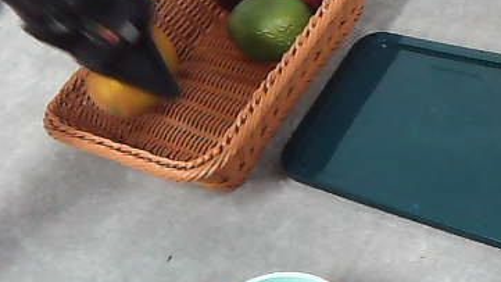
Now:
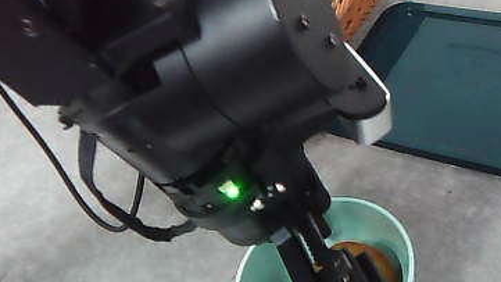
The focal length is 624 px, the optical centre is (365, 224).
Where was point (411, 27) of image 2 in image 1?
[385, 60]
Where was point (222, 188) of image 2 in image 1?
moved
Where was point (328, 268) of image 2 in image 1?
moved
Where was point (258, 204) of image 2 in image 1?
moved
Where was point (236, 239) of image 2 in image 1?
moved
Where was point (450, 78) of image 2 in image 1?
[426, 123]
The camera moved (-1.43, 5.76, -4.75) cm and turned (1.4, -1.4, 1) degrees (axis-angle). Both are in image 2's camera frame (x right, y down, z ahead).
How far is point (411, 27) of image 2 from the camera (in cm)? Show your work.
Same point in image 1: (385, 60)
Lens distortion: small
Without the rotation = (385, 60) rotated by (-1.4, 1.4, -1) degrees = (397, 76)
Disparity in y = 76 - 27 = 49 px
Pixels from centre = 76 - 224 = -148 px
Depth = (focal length * move down - pixels from centre * move ahead) / disparity = (624 * 5.76 - (-148) * (-4.75)) / 49 = (3594.24 - 703) / 49 = 2891.24 / 49 = 59.0 cm
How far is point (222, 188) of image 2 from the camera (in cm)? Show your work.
Same point in image 1: it moved, so can't triangulate
Estimated depth ~ 30.6 cm
